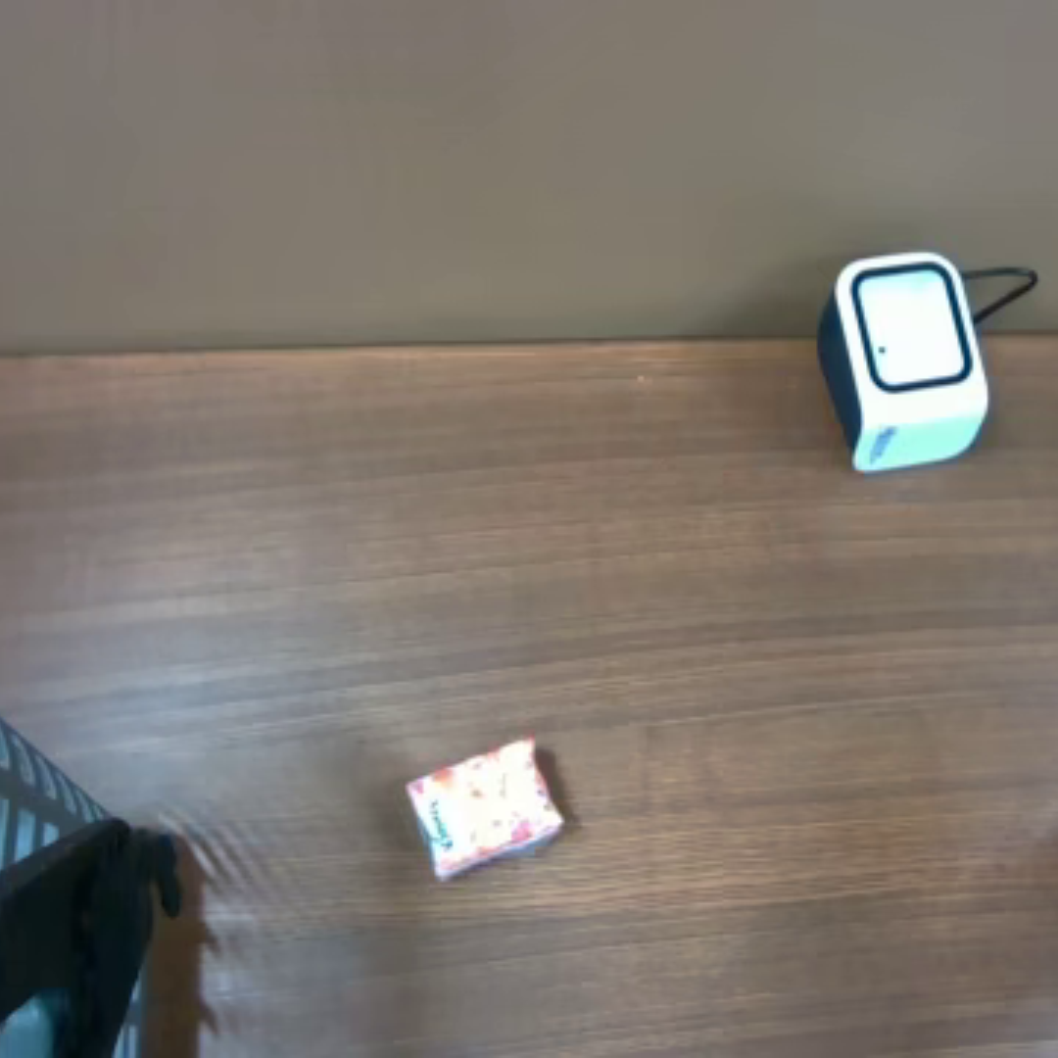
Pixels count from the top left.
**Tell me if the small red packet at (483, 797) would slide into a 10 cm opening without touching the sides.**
Yes

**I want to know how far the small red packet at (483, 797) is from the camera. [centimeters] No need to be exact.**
About 51 cm

